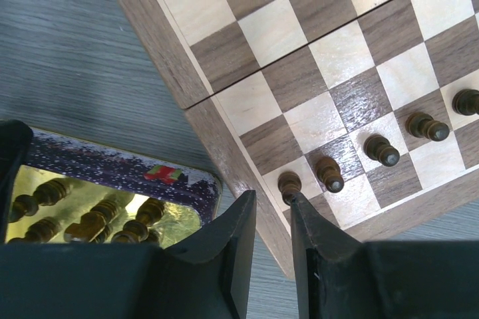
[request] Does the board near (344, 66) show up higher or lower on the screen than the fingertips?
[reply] Higher.
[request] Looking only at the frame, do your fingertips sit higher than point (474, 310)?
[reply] Yep.
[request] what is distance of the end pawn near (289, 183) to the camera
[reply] About 7 inches.
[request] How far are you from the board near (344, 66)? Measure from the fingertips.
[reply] About 3 inches.
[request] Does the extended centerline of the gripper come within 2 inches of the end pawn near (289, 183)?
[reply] Yep.
